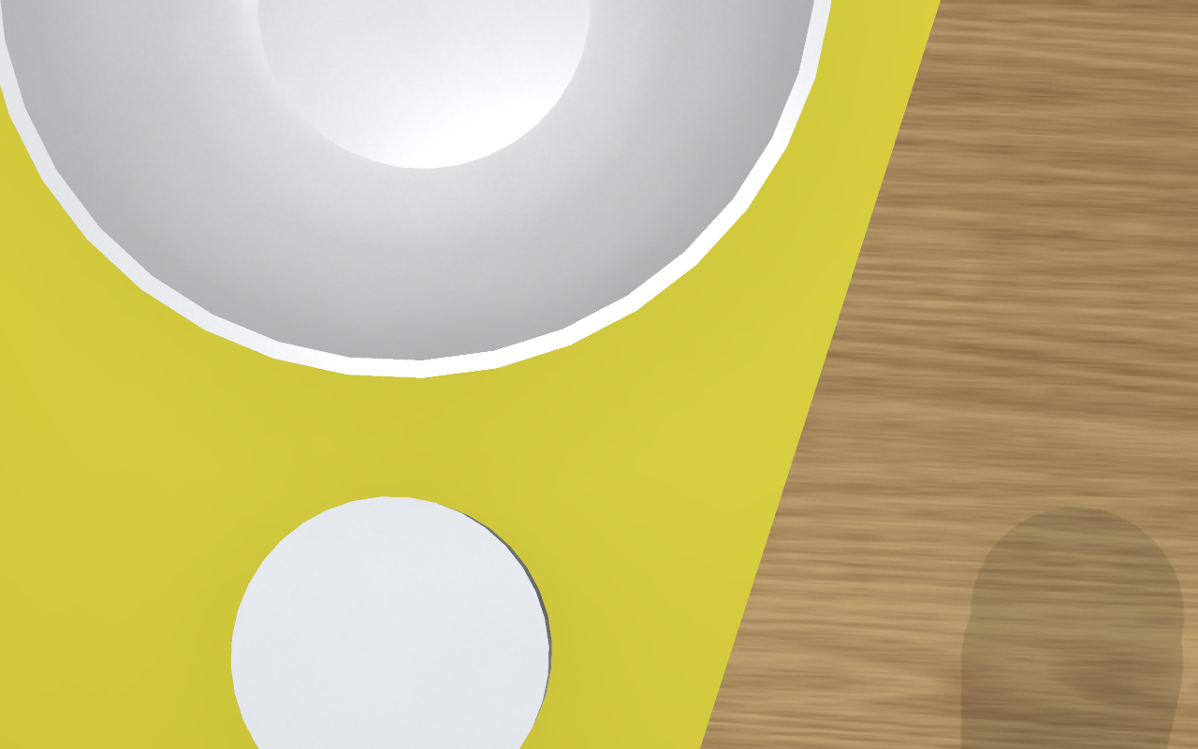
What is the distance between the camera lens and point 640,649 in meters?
0.438

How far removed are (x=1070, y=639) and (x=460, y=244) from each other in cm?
56.3

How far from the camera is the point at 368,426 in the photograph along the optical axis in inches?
17.38

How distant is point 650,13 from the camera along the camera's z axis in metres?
0.441

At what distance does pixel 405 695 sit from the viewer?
0.417 metres

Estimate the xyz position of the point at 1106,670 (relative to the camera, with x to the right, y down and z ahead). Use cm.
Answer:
(20.4, 11.9, 93.5)

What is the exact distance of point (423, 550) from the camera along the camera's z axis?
1.376 feet

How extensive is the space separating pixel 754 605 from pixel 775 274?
0.509 m

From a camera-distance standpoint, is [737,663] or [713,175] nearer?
[713,175]

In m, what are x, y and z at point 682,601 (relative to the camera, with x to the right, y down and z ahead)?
(0.016, 0.043, 0.438)

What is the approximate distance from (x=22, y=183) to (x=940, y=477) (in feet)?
1.840

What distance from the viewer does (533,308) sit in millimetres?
413

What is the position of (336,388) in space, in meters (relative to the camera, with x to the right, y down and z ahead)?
(-0.050, 0.003, 0.442)

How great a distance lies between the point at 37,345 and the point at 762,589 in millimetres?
533

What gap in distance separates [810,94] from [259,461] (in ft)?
0.415

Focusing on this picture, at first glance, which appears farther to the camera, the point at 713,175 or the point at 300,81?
the point at 300,81

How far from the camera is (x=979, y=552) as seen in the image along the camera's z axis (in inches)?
36.99

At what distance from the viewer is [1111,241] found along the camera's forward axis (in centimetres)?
95.0

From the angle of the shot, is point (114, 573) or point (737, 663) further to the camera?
point (737, 663)

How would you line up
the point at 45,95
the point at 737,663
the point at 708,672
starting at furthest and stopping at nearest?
the point at 737,663
the point at 708,672
the point at 45,95

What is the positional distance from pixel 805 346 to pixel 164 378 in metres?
0.122

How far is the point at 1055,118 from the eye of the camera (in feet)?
3.129

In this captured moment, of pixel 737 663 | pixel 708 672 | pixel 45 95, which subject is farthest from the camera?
pixel 737 663
